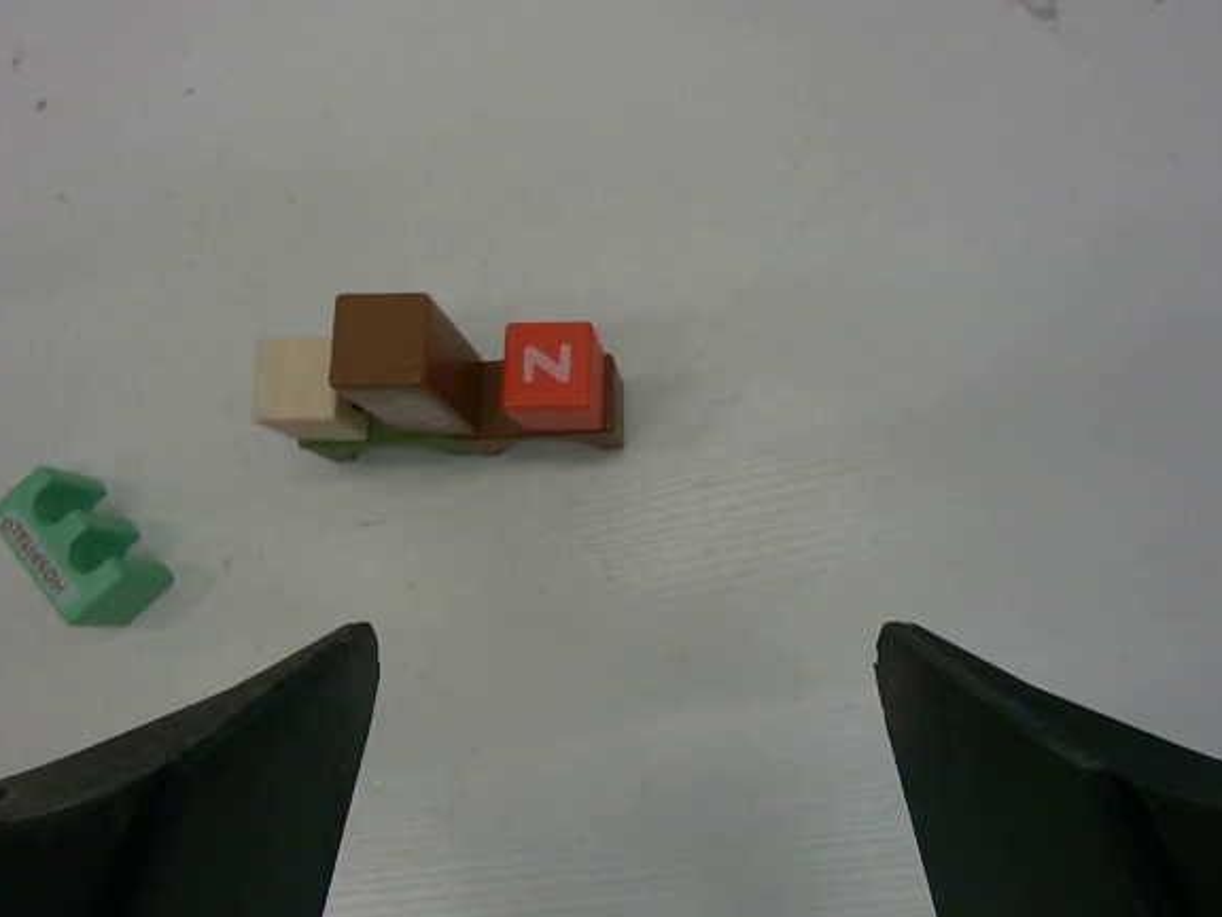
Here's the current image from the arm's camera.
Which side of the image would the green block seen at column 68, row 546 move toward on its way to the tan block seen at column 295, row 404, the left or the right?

right

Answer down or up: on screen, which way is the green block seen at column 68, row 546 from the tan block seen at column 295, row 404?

down

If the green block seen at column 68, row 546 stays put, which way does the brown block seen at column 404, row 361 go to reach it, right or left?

left

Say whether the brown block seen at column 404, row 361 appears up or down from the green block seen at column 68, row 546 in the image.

up

